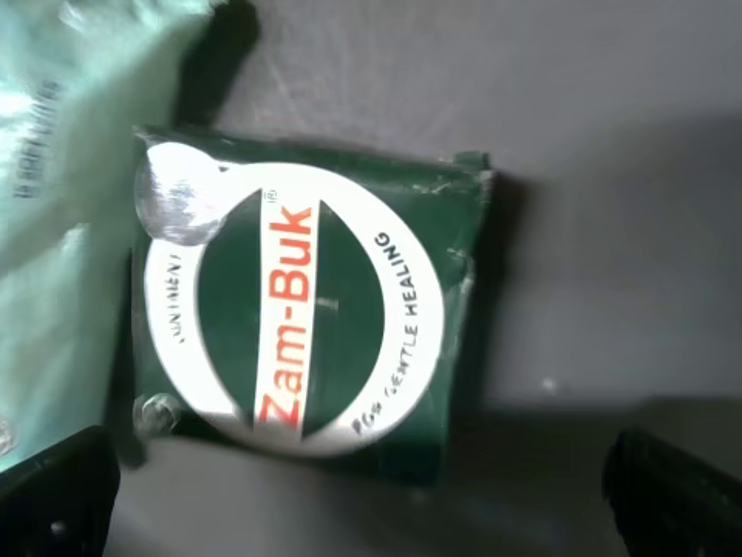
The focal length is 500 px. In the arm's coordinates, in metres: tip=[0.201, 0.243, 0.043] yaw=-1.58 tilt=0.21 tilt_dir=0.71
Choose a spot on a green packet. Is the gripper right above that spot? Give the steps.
Green packet: pixel (303, 273)
Spot straight below the gripper: (354, 453)
Error right in the image ≈ -0.009 m
Error up in the image ≈ 0.035 m
Image right, in the arm's axes = (cos(yaw), sin(yaw)) = (cos(-1.58), sin(-1.58)) = (-0.009, -1.000)
Image up, in the arm's axes = (-sin(yaw), cos(yaw)) = (1.000, -0.009)
Move = error right × image right + error up × image up = -0.009 × (-0.009, -1.000) + 0.035 × (1.000, -0.009) = (0.035, 0.009) m
Goal = tip + move = (0.201, 0.243) + (0.035, 0.009) = (0.236, 0.252) m
Distance to move = √(0.035² + 0.009²) = 0.036 m
Lined up (within 0.02 m)? 0.036 ≥ 0.02, so no
